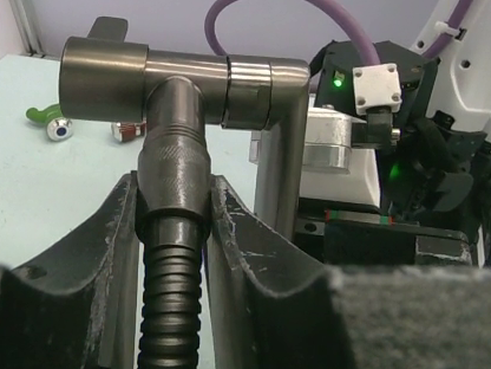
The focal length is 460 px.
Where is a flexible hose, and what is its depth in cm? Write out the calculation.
Location: (170, 318)
Opposite edges: (140, 325), (198, 329)
Size in the image = √((198 - 140)² + (329 - 325)²) = 58 px
Actual size ≈ 1.4 cm
Depth = focal length × actual size / size in the image = 460 × 1.4 / 58 = 11.1 cm
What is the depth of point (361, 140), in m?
0.21
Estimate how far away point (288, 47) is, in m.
0.77
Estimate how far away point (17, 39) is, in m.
0.96
